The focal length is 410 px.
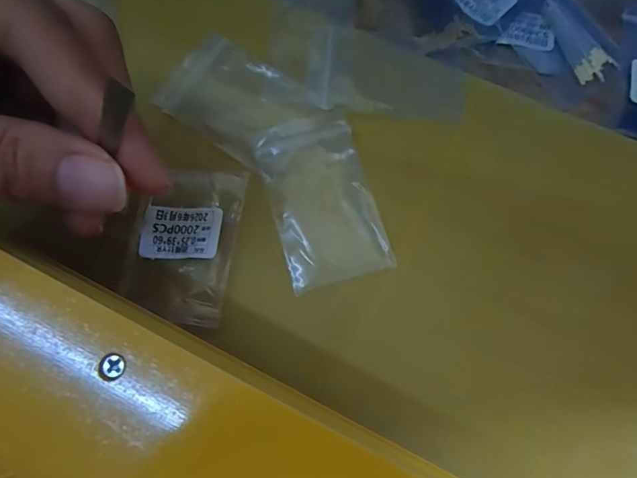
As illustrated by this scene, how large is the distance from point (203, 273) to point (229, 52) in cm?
9.7

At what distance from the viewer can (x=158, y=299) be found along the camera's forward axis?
0.15 m

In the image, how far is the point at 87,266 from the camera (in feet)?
0.51

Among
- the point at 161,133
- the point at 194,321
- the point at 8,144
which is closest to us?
the point at 8,144

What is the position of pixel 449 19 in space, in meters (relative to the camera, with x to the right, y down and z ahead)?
(0.057, -0.096, 0.182)

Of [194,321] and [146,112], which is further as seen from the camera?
[146,112]

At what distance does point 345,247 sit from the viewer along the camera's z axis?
0.15 meters

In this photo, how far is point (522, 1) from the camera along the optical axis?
0.605ft

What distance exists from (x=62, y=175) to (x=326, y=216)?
8.8 centimetres

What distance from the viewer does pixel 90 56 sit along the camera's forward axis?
9.8cm

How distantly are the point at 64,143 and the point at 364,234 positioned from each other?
0.10 metres

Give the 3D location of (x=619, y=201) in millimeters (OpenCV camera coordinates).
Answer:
(113, -14, 157)

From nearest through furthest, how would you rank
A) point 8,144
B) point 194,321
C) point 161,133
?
point 8,144
point 194,321
point 161,133

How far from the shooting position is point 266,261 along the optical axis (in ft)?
0.49

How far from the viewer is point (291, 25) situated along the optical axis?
0.586ft

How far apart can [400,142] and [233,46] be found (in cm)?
8.3

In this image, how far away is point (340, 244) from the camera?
0.504 feet

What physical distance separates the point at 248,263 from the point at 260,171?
1.43 inches

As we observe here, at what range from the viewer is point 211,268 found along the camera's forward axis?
0.15 metres

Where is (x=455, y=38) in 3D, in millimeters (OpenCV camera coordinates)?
(59, -87, 180)

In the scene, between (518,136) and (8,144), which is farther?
(518,136)

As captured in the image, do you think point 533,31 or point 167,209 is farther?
point 533,31

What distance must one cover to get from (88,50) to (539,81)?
0.17 metres
